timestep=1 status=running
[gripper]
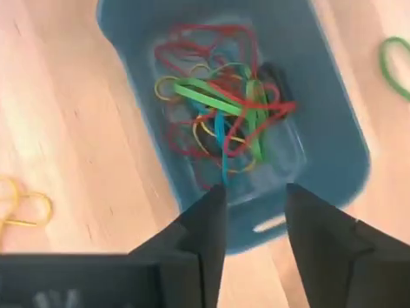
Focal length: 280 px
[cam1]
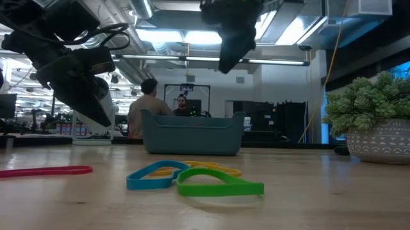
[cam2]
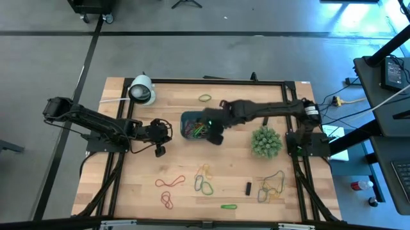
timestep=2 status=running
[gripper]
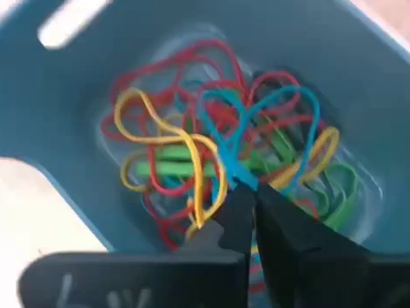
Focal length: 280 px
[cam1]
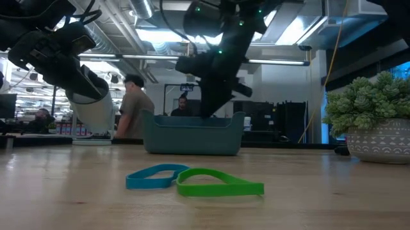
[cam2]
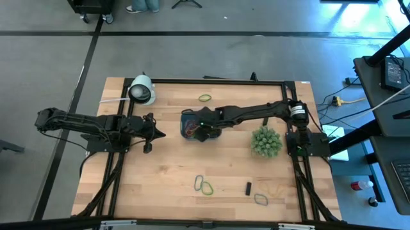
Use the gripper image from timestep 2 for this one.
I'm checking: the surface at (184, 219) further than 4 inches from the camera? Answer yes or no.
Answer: Yes
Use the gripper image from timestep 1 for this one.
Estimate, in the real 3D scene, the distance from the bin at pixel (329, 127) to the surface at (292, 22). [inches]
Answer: Approx. 3 inches
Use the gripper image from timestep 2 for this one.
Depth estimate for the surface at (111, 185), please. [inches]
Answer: Approx. 7 inches
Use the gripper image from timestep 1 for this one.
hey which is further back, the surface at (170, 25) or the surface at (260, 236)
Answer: The surface at (170, 25)
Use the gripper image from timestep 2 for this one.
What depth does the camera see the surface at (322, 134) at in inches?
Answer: Approx. 6 inches
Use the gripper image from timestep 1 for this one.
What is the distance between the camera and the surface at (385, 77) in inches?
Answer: Approx. 11 inches
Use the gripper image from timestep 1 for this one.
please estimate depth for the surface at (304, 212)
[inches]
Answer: Approx. 3 inches
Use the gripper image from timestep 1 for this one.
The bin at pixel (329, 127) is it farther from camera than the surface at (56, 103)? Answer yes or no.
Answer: No
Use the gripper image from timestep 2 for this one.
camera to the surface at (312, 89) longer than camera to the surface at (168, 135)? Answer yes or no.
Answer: No
